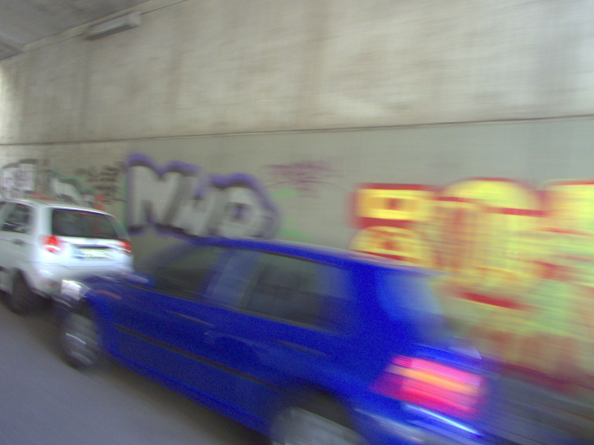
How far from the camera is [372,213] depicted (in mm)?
4399

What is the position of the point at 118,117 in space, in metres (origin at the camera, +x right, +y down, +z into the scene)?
(-3.49, -1.98, 7.10)

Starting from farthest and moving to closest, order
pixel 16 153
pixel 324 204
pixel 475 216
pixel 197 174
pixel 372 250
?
pixel 16 153
pixel 197 174
pixel 324 204
pixel 372 250
pixel 475 216

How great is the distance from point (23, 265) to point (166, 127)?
10.0ft

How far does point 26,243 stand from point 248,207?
9.64ft

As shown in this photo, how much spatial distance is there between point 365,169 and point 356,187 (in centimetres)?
23

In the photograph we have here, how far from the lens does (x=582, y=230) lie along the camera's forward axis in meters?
3.39

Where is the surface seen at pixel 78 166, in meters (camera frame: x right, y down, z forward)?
(-4.67, -1.16, 7.71)

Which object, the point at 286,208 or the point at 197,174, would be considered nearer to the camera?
the point at 286,208

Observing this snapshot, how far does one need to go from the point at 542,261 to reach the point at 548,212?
444mm

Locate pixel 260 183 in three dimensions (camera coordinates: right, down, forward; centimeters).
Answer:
(-53, -54, 524)

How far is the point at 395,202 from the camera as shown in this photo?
4.26 meters

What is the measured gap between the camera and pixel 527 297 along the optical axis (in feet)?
11.7

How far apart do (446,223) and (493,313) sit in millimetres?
971

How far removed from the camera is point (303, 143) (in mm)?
4942

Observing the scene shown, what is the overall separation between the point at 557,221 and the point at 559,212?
0.08m

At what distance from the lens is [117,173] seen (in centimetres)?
703

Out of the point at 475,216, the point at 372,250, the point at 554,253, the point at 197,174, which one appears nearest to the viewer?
the point at 554,253

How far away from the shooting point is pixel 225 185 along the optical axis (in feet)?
18.3

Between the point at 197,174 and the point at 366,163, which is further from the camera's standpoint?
the point at 197,174

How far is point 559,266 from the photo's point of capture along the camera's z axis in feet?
11.4

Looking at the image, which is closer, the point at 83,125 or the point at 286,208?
the point at 286,208

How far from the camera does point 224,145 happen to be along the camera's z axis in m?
5.64
